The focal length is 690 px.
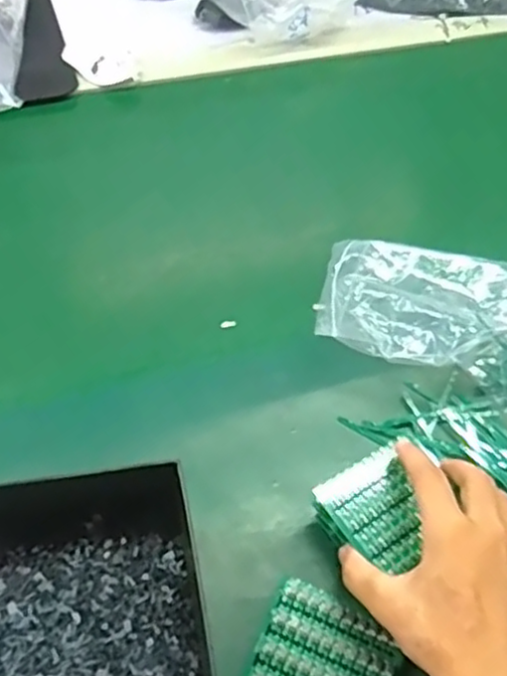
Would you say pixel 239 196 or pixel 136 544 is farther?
pixel 239 196

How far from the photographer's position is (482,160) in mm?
1012

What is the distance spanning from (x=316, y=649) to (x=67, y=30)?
30.34 inches

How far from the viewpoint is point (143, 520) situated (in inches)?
16.56

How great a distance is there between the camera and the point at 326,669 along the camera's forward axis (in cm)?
40.3

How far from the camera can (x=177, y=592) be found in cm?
39.9

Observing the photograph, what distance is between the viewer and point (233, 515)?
465mm

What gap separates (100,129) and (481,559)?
59.7 centimetres

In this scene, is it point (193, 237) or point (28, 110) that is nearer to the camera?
point (28, 110)

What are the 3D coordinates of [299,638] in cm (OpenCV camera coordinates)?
(2.7, 17.8, 41.2)

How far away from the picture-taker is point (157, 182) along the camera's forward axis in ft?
2.703

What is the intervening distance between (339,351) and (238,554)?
0.607 feet

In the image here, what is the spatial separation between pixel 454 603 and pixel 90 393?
28.9 cm

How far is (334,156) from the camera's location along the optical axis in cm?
93.5

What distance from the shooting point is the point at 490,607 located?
357mm

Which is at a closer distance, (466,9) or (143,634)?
(143,634)

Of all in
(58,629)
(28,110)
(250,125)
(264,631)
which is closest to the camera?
(58,629)

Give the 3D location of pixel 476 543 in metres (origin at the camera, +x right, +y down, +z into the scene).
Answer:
(0.119, 0.109, 0.370)

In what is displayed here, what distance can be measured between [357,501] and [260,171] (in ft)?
1.830

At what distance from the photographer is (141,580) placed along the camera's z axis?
1.306 feet

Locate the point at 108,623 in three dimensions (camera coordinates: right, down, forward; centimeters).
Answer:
(-8.0, 15.7, 38.2)

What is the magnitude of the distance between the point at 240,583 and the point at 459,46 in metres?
0.779

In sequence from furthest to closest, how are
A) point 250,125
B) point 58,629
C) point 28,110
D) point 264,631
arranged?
point 250,125 → point 28,110 → point 264,631 → point 58,629
